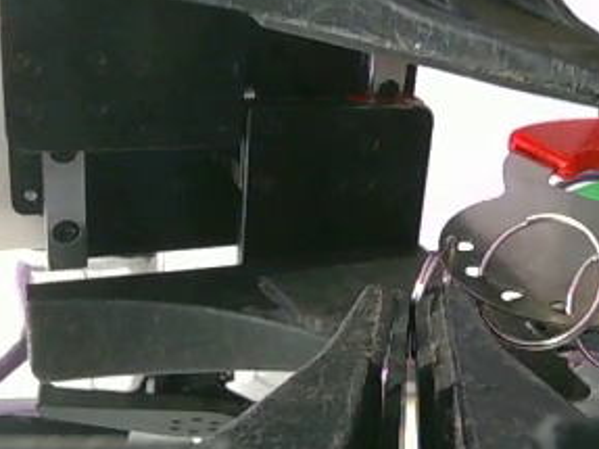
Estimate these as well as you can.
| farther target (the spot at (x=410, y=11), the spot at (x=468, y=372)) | spot at (x=410, y=11) |
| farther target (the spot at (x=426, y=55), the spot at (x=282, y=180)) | spot at (x=282, y=180) |
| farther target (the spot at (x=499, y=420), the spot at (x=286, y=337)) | spot at (x=286, y=337) |
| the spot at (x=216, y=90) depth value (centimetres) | 18.9 |
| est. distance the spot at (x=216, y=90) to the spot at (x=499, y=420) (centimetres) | 12.5 |
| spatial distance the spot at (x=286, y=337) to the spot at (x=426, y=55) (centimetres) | 7.1 |
